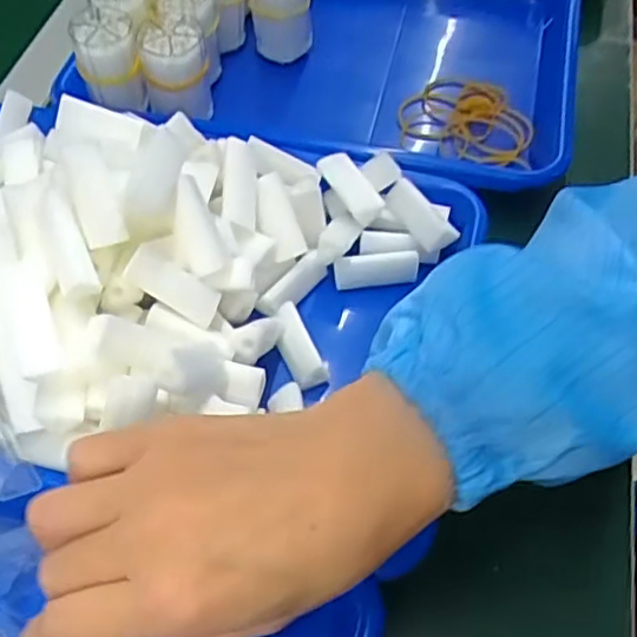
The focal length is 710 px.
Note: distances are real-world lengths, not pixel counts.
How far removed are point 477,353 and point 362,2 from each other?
0.448 meters

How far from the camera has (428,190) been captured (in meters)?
0.429

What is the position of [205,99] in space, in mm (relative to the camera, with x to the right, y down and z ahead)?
(-73, -139, 480)

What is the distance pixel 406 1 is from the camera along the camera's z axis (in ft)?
1.960

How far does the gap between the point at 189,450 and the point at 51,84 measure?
33.4cm

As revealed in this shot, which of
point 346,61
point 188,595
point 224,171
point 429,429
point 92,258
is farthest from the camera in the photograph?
point 346,61

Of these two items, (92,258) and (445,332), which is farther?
(92,258)

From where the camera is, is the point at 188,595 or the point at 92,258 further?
the point at 92,258

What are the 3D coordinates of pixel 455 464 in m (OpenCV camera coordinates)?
(0.046, 0.049, 0.237)

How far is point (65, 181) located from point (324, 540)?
0.195m

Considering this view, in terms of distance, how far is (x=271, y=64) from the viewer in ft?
1.785

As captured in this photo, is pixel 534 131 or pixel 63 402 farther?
pixel 534 131

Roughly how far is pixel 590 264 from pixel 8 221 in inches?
9.61

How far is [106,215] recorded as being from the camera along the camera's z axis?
0.323 meters

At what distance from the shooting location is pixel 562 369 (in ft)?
0.796

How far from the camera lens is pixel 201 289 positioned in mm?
345

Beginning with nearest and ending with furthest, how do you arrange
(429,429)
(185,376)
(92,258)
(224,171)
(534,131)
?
1. (429,429)
2. (185,376)
3. (92,258)
4. (224,171)
5. (534,131)

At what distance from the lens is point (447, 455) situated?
23.6cm

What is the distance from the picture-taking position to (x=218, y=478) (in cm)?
23.4

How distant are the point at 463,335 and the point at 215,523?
10.1cm

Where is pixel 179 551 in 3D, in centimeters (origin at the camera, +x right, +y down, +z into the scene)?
(-4.4, 7.3, 21.5)

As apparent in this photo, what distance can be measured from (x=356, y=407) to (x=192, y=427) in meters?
0.059

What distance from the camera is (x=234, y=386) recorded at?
13.12 inches
